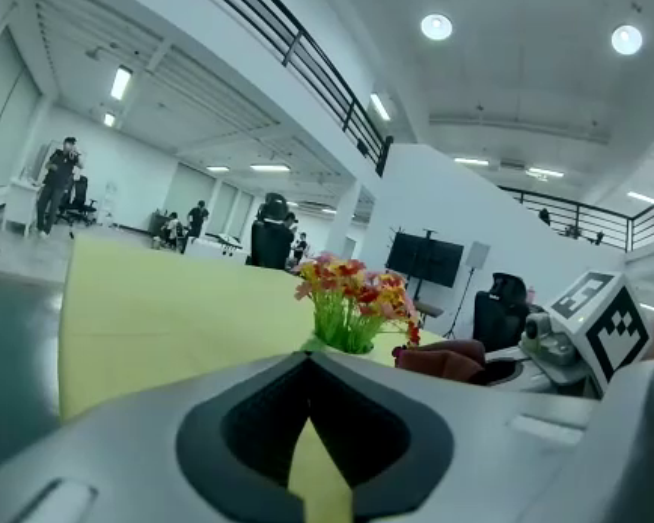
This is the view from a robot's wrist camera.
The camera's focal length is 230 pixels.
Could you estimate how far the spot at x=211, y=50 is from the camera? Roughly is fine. Approximately 1.4 m.
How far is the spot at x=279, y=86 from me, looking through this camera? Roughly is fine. 2.1 m or so.
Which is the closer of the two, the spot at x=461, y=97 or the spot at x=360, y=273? The spot at x=360, y=273 sits closer.
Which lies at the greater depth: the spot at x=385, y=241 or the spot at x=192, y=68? It would be the spot at x=385, y=241.
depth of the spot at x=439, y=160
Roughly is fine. Somewhere near 4.2 m.
